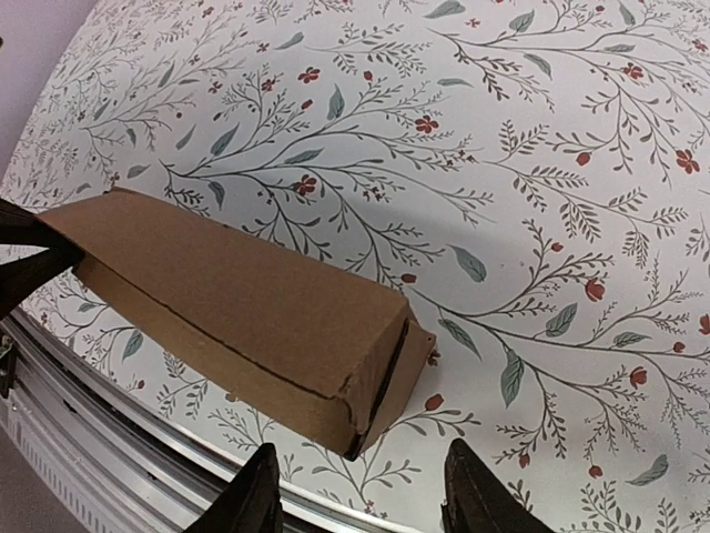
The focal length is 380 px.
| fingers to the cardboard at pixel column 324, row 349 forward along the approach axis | 0.5 inches |
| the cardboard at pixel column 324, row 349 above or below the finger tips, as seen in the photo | above |
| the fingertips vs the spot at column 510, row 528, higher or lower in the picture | higher |
